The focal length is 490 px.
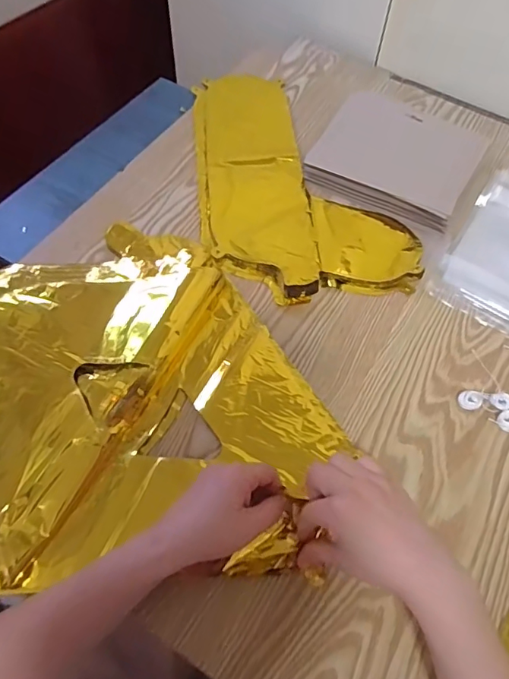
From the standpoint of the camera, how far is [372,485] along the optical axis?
0.37m

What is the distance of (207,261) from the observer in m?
0.56

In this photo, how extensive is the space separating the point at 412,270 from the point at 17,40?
2.933ft

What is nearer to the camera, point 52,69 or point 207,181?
point 207,181

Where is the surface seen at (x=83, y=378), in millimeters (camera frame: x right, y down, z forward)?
(-167, 38, 483)

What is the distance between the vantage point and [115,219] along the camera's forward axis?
0.60 meters

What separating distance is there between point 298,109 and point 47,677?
0.73m

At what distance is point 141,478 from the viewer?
17.50 inches

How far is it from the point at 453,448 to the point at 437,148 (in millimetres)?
416

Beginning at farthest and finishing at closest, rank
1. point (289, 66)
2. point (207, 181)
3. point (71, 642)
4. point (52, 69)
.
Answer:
point (52, 69)
point (289, 66)
point (207, 181)
point (71, 642)

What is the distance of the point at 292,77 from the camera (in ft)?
2.55

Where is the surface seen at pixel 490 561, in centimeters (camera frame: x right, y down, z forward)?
(20.4, 19.2, 42.6)

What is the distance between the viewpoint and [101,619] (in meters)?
0.35

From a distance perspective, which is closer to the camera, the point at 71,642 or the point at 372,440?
the point at 71,642

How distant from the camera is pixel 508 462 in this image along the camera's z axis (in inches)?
18.60

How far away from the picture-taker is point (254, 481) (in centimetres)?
39.4

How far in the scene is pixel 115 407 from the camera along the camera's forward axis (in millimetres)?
458

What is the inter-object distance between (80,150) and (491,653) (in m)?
0.72

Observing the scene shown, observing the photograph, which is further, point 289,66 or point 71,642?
point 289,66

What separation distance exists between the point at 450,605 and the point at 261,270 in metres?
0.38

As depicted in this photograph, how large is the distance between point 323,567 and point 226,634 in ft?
0.31

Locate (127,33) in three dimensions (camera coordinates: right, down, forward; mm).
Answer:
(-283, -681, 1097)

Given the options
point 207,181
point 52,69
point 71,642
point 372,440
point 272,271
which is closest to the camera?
point 71,642
